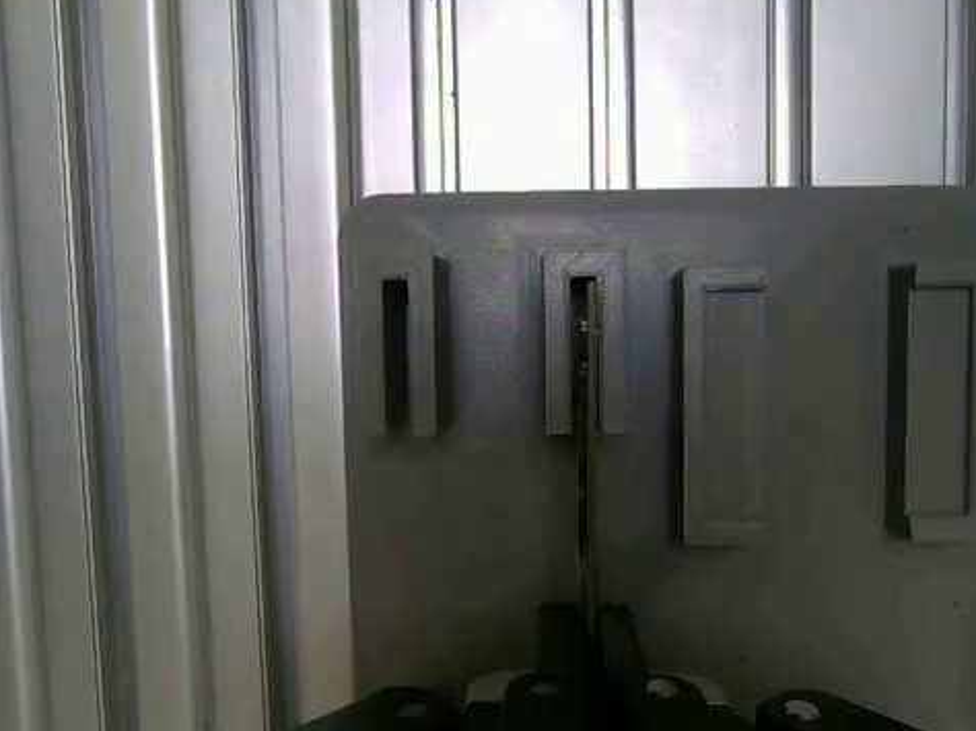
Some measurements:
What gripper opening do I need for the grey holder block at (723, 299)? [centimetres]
1.8 cm
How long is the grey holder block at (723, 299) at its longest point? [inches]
2.3 in
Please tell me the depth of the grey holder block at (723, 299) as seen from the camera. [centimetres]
16.7 cm
